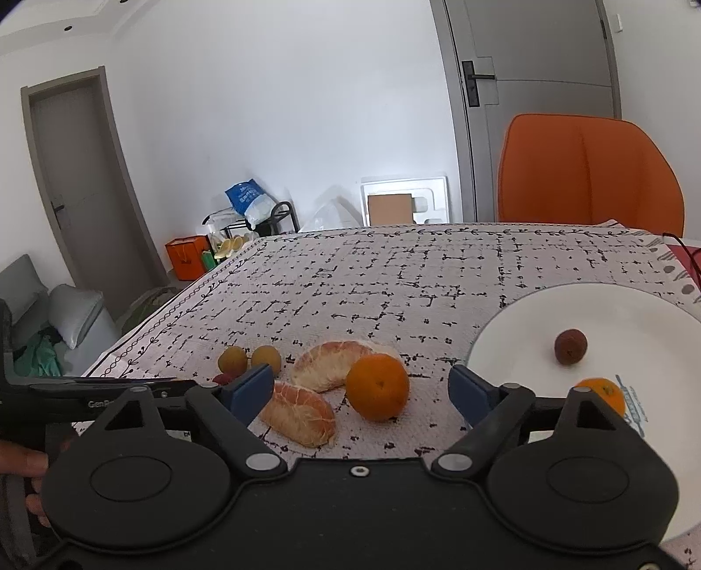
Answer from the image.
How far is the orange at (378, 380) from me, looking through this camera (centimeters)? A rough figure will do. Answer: 19 centimeters
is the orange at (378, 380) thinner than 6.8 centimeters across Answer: yes
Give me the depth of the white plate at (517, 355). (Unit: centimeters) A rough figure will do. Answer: 20 centimeters
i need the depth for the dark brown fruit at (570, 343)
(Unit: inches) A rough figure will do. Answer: 7 inches
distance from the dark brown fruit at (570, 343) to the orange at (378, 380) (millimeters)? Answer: 132 millimeters
